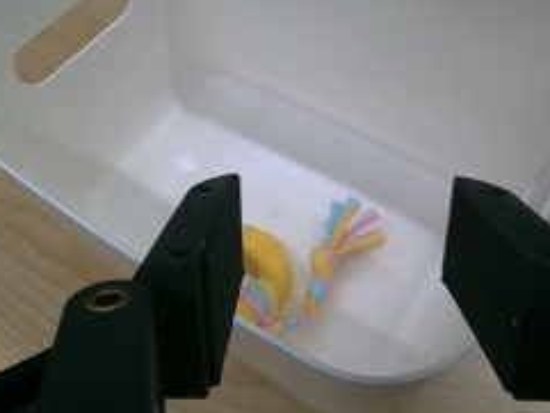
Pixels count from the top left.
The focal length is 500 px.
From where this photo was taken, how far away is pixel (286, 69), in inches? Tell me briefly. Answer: Approximately 13 inches.
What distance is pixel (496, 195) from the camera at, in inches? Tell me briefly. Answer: That's 4 inches.
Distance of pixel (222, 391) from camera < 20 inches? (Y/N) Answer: Y.
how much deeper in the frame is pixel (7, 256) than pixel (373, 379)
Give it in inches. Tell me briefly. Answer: Pixel (7, 256) sits 8 inches further back.
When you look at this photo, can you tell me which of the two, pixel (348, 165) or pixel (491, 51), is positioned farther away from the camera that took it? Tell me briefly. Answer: That would be pixel (348, 165).
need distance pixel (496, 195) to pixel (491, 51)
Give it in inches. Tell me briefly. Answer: roughly 7 inches
